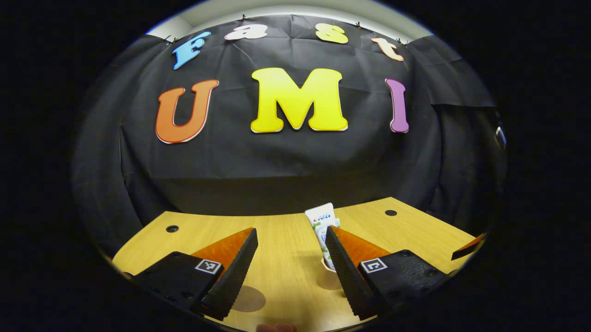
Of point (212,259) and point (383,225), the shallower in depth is point (212,259).
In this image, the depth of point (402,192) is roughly 0.623 metres.
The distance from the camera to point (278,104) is 0.468 metres.
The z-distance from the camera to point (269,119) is 0.469 metres.
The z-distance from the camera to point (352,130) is 0.501 metres.
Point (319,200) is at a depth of 0.548 metres.
